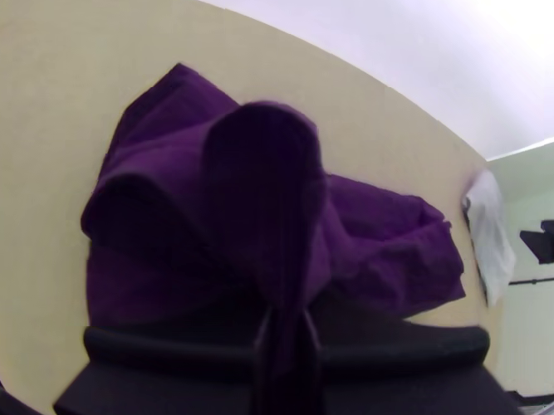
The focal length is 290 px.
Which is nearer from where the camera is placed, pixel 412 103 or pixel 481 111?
pixel 412 103

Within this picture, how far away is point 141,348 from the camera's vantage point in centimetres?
3.9

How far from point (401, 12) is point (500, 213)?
0.489 metres

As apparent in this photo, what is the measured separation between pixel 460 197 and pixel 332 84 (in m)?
0.386

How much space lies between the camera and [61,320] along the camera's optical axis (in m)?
0.166

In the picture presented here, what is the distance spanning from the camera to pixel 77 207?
0.631 ft

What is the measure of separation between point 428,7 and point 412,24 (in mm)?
55

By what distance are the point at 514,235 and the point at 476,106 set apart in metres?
1.523

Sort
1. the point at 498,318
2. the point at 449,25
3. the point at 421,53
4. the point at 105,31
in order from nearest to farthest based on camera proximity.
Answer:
the point at 105,31 < the point at 449,25 < the point at 421,53 < the point at 498,318

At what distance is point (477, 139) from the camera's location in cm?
83.0

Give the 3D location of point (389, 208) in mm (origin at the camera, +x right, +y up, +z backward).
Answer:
(132, -1, -320)

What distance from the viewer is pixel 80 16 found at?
0.677 feet

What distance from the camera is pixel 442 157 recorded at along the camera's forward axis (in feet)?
1.686

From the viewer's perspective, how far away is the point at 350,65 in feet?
1.335

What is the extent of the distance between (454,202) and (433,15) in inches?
14.87

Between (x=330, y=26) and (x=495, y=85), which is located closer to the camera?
(x=330, y=26)

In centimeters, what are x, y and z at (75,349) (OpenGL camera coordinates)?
(-16.2, -11.2, -16.6)

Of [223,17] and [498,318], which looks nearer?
[223,17]

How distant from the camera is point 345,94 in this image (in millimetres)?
383

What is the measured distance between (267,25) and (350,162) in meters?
0.221

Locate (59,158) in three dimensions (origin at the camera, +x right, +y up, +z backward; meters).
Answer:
(-0.184, 0.041, -0.188)

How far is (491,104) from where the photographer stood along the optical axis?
61.9cm

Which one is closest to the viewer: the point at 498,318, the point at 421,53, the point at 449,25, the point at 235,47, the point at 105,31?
the point at 105,31
